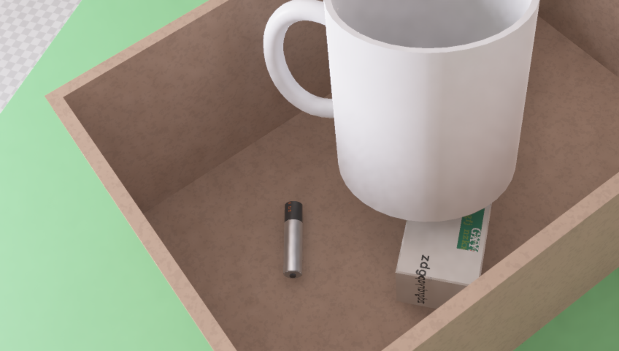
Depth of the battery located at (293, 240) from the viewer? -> 423 mm.
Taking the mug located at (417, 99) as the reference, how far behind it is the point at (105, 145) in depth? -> 82 mm.
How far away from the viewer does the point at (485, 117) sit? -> 325 mm.
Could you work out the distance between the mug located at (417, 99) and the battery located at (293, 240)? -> 139 mm.
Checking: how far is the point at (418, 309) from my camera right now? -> 404 mm.
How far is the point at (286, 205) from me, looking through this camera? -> 437 mm.
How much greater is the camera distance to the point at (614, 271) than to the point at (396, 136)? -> 75 mm.
